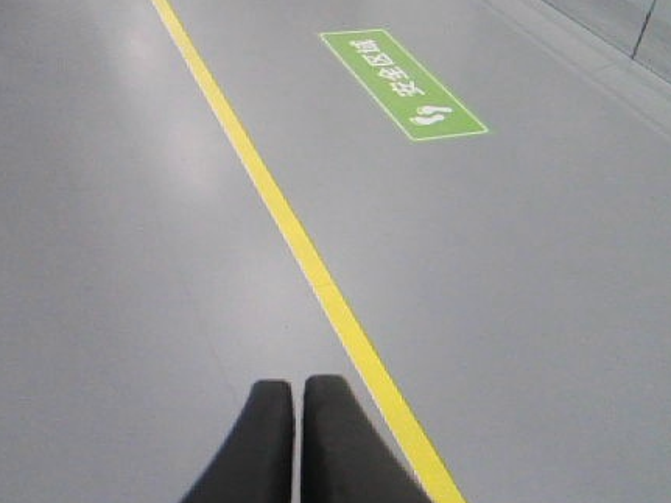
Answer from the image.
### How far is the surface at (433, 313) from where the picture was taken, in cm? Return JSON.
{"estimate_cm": 160.1}

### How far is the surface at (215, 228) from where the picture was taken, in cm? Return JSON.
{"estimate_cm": 173.5}

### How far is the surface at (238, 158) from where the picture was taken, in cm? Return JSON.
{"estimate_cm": 197.8}

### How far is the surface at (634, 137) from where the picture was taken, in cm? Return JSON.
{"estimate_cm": 235.7}

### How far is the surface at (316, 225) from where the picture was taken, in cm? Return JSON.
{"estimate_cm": 179.5}

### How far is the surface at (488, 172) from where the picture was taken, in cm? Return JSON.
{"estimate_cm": 208.9}

